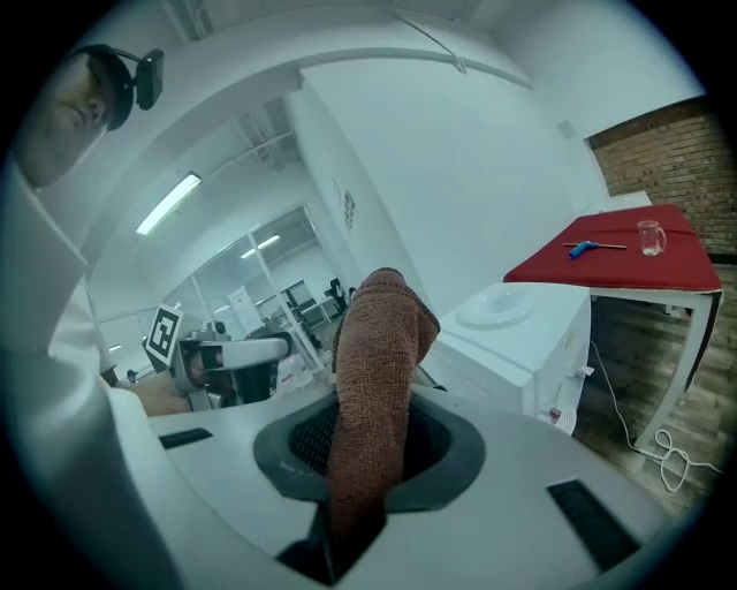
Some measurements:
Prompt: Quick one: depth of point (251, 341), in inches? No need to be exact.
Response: Its depth is about 7in.

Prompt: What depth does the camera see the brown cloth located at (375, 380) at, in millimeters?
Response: I'd estimate 71mm.

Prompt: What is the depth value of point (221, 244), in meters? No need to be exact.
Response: Depth: 2.08m.

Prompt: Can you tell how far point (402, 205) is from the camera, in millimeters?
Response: The depth is 575mm.

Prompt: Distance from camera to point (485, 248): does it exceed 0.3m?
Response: yes

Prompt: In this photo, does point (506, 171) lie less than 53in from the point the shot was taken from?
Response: yes

